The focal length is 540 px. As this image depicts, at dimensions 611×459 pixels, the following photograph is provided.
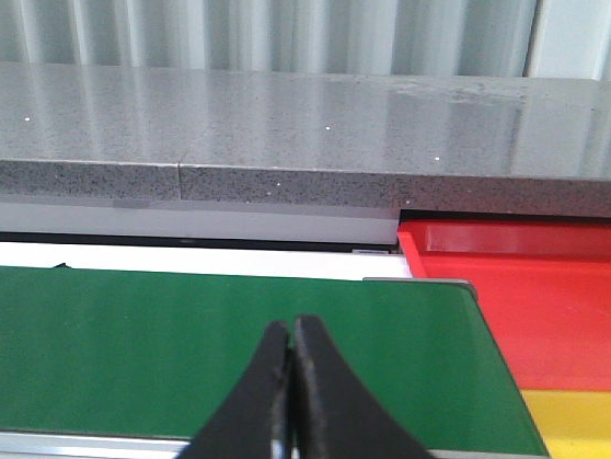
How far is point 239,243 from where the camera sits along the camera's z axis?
582 mm

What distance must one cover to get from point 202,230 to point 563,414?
1.220ft

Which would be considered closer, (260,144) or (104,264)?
(104,264)

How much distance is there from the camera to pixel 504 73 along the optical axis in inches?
37.68

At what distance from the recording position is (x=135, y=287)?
36.6 cm

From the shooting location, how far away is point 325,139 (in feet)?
2.011

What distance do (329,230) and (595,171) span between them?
0.264 metres

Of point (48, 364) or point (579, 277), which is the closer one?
point (48, 364)

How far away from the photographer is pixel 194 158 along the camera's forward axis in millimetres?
543

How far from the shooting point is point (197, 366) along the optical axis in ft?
0.975

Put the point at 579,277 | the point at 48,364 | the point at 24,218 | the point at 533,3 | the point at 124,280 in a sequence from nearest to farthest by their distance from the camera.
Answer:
the point at 48,364, the point at 124,280, the point at 579,277, the point at 24,218, the point at 533,3

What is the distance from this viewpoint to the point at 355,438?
0.071m

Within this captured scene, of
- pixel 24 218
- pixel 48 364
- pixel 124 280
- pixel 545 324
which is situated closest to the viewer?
pixel 48 364

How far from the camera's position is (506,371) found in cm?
30.5

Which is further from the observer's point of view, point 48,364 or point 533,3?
point 533,3

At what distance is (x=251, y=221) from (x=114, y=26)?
0.591 m

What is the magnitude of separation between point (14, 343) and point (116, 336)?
0.185 feet

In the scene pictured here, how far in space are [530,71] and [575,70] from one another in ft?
0.240

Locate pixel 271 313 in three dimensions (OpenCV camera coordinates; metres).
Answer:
(-0.022, 0.054, 0.344)

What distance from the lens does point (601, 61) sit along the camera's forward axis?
93.7 cm

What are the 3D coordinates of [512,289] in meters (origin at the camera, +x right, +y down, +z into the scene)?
(0.191, 0.055, 0.509)

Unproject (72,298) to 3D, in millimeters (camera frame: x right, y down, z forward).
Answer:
(-152, 45, 351)

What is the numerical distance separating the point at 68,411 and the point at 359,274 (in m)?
0.321
